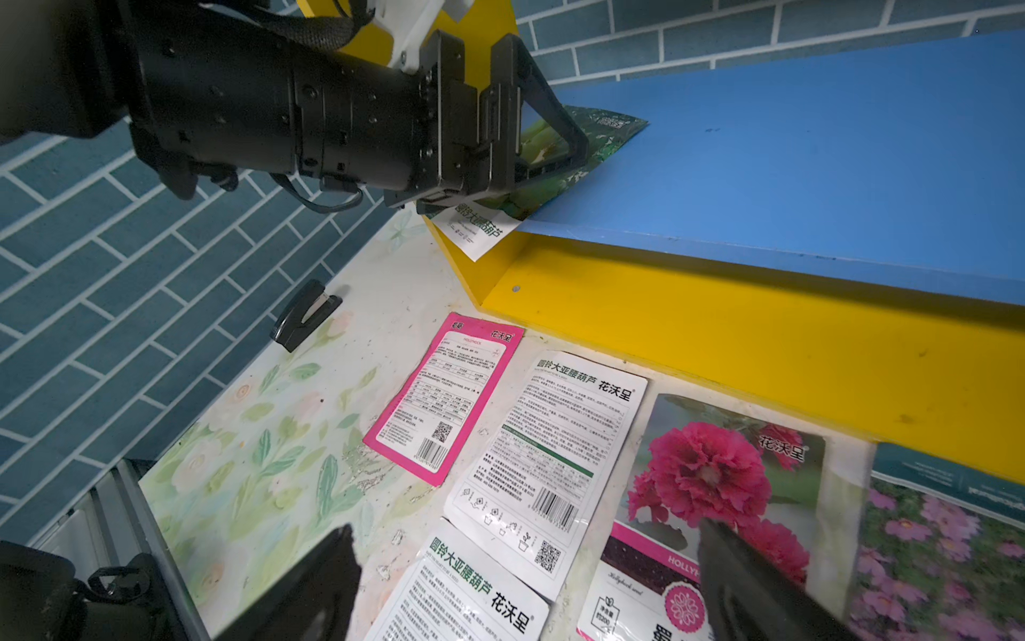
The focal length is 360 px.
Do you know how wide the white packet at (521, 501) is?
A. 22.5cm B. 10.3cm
B. 10.3cm
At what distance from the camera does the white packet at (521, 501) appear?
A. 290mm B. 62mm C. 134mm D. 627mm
A. 290mm
